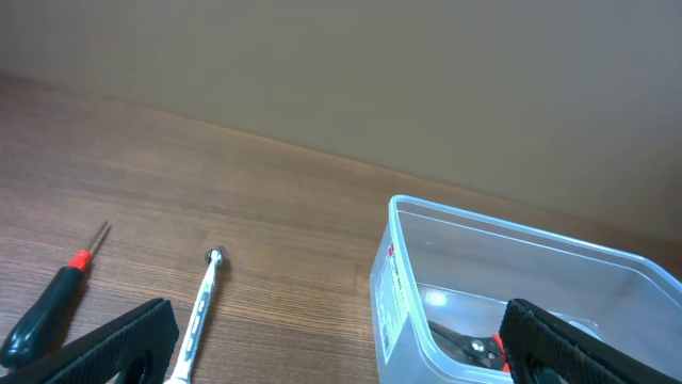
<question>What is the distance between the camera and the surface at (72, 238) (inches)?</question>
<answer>12.0</answer>
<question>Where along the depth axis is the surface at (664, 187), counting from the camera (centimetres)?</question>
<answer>66.5</answer>
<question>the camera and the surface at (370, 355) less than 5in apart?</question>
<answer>no</answer>
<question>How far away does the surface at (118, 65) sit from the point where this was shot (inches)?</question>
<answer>21.2</answer>
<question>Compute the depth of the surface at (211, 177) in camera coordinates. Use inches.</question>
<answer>17.6</answer>
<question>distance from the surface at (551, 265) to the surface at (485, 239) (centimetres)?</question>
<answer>8.6</answer>
